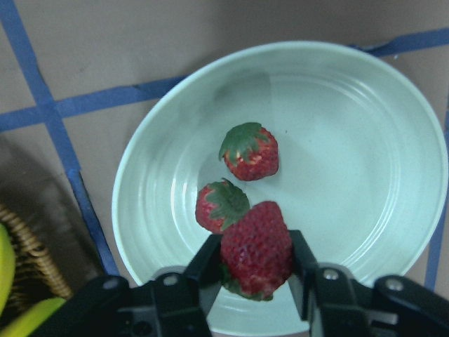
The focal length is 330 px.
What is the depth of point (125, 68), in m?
0.171
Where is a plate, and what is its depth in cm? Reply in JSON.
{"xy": [359, 182], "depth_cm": 20.8}
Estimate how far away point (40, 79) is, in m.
0.170
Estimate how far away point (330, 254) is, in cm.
22.9
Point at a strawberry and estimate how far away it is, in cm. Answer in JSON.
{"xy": [248, 150], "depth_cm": 16.7}
